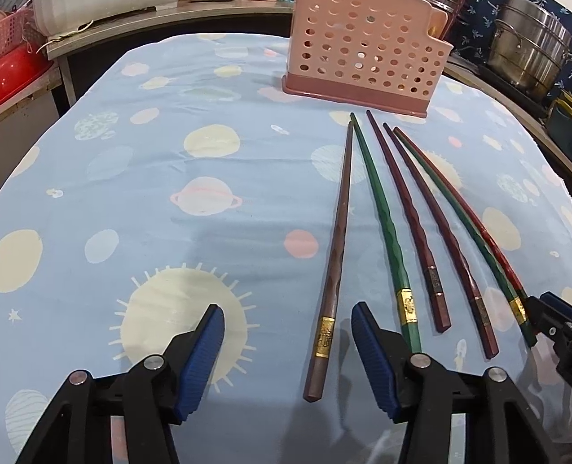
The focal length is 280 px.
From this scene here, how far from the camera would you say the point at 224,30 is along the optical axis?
550 millimetres

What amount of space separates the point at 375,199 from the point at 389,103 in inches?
6.76

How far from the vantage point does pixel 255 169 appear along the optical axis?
0.634ft

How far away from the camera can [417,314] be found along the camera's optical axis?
0.449 feet

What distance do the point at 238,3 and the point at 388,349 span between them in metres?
0.851

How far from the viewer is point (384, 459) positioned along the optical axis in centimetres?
8.7

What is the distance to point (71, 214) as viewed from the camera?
148 millimetres

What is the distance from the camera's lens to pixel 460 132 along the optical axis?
29.6 centimetres

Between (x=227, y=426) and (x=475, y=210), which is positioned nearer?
(x=227, y=426)

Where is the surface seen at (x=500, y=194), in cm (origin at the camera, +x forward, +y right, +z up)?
(22.6, 22.6, 4.1)

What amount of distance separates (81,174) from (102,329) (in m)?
0.135

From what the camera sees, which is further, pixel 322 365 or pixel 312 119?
pixel 312 119

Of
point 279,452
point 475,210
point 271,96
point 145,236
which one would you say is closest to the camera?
point 279,452

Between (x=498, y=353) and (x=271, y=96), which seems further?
(x=271, y=96)

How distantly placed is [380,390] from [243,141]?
0.198 m

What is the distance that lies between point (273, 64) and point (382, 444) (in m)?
0.405

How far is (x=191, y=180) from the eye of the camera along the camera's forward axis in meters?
0.179

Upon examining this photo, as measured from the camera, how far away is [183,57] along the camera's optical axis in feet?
1.061

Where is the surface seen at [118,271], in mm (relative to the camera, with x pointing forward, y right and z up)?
(130, -91, -21)

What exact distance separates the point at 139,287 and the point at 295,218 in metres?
0.098

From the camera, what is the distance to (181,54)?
331 mm

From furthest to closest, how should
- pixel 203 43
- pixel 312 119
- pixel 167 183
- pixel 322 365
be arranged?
1. pixel 203 43
2. pixel 312 119
3. pixel 167 183
4. pixel 322 365

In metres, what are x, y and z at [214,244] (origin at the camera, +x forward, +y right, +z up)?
(0.150, -0.039, -0.007)
